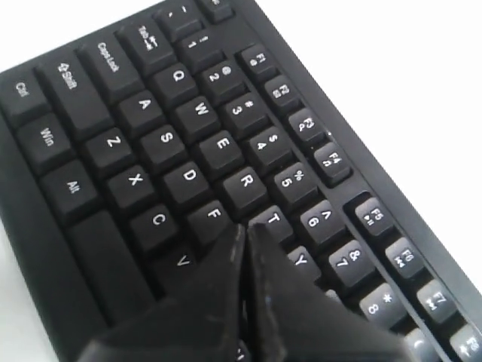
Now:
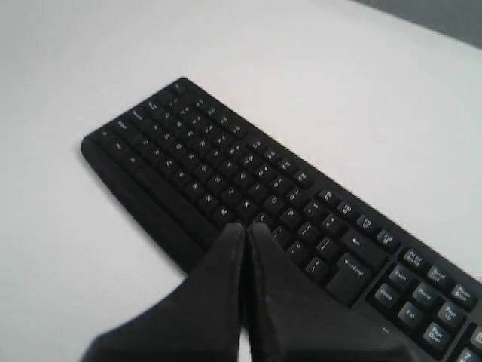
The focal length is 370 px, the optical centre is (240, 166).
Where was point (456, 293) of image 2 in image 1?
out of view
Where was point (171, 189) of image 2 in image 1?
[151, 301]
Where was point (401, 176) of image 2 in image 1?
out of view
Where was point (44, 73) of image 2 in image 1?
out of view
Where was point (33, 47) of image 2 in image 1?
out of view
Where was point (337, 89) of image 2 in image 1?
out of view
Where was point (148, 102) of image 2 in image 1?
[140, 25]
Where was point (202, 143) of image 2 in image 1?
[247, 179]
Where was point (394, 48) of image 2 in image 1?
out of view
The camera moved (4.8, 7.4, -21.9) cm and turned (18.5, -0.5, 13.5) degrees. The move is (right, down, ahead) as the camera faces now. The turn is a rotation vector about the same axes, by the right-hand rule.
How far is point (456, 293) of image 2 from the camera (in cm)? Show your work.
Same point in image 1: out of view, so can't triangulate
Depth ≈ 26.7 cm
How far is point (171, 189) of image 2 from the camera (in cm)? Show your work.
Same point in image 1: (151, 301)
Lens distortion: small
With the camera's turn undone = (151, 301) rotated by (-18.5, 0.5, -13.5) degrees = (193, 482)
Disparity in y = 482 − 189 = 293 px
Pixels from centre = 482 − 166 = 316 px
Depth = (focal length × move down − pixels from centre × move ahead) / disparity = (370 × 7.4 − 316 × (-21.9)) / 293 = (2738 − (-6920.4)) / 293 = 9658.4 / 293 = 33.0 cm
